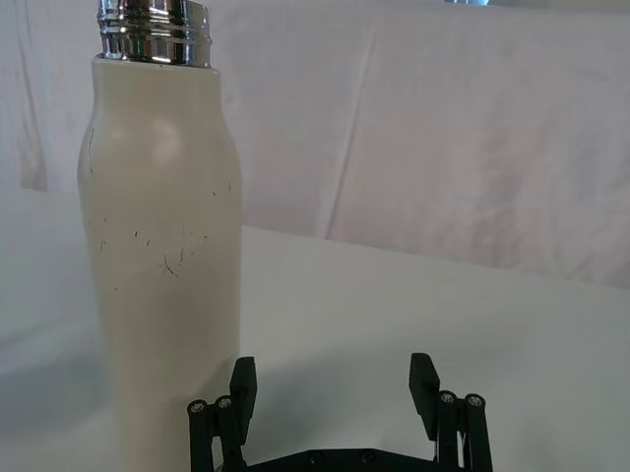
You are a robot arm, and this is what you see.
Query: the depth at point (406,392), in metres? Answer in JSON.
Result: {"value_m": 0.281}
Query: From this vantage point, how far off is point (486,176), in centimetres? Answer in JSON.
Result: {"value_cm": 51.4}
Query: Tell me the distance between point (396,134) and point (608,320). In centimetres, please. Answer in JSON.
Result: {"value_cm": 32.4}
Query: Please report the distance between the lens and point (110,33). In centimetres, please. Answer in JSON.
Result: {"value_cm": 13.1}
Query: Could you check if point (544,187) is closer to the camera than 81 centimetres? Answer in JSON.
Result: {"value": true}
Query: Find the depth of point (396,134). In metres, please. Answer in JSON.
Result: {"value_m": 0.519}
